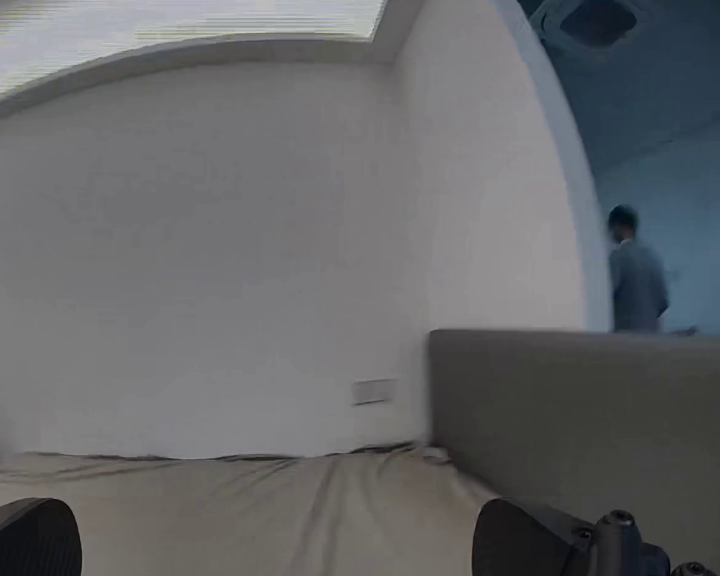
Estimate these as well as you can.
depth from camera for point (338,464)
A. 2.18 metres
B. 3.85 metres
C. 0.70 metres
D. 1.24 metres

D.

Compare point (311,63) with point (211,462): which one is closer to the camera?
A. point (311,63)
B. point (211,462)

B.

depth from camera for point (62,310)
A. 1.15 metres
B. 1.67 metres

A.

Point (138,161) is how far from the camera?
A. 0.65 metres
B. 1.31 metres

B.

